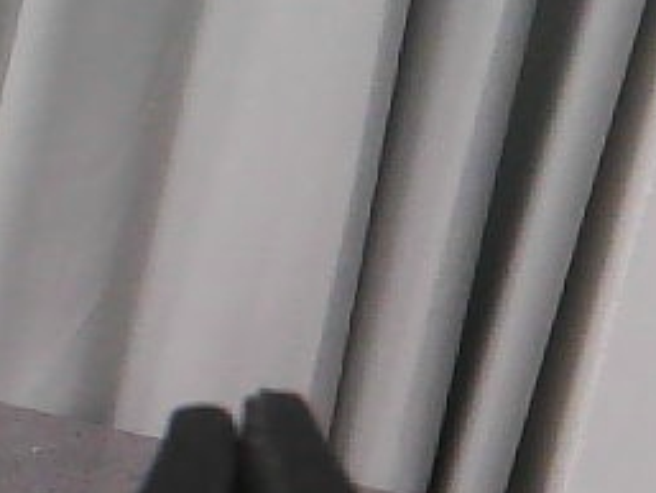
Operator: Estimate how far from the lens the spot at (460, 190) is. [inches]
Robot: 30.4 in
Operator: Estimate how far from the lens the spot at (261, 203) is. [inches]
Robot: 30.3 in
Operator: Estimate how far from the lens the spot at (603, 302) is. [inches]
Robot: 31.2 in
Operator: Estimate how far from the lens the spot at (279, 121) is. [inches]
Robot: 30.0 in
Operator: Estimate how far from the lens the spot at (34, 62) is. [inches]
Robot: 28.8 in
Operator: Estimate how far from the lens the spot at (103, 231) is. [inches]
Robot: 30.3 in
